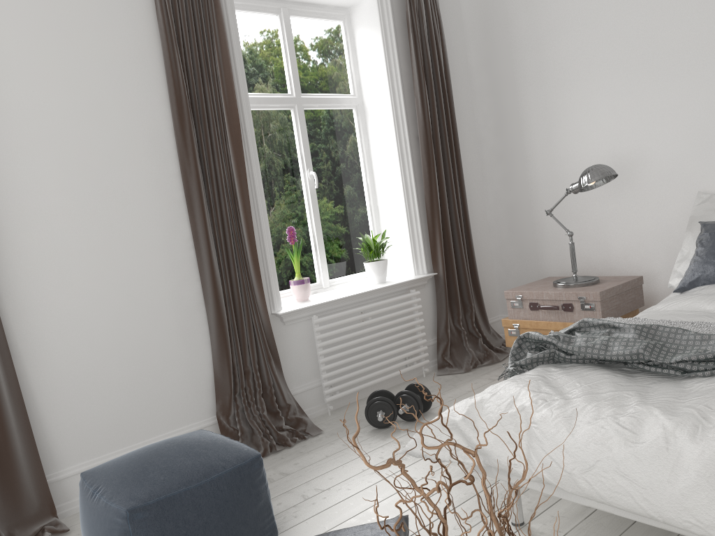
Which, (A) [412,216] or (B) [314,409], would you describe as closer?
(B) [314,409]

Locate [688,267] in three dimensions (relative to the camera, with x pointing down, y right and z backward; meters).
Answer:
(0.00, 1.75, -3.28)

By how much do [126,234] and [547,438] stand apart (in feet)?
7.15

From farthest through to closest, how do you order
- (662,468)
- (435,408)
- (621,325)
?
(435,408), (621,325), (662,468)

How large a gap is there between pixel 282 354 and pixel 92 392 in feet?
3.48

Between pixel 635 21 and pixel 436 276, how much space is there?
6.56ft

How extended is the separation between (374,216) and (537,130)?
1295 millimetres

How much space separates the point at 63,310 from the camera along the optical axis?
2.85 metres

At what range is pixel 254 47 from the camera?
12.9 ft

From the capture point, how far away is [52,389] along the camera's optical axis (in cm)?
282

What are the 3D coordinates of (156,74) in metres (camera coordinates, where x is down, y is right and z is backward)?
(-0.99, -1.02, -3.16)

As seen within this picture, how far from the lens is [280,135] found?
4041 mm

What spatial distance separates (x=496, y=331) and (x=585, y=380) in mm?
2670

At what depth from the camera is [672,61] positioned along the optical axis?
11.8 ft

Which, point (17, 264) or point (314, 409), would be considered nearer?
point (17, 264)

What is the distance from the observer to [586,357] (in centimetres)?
223

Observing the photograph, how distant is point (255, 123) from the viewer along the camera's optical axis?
393cm

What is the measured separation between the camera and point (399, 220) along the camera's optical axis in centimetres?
437

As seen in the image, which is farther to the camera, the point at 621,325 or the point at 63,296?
the point at 63,296

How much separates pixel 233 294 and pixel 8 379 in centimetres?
114

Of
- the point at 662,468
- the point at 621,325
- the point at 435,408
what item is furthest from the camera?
the point at 435,408

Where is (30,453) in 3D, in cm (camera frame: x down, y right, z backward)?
(81, -142, -268)

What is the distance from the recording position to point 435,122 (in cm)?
428
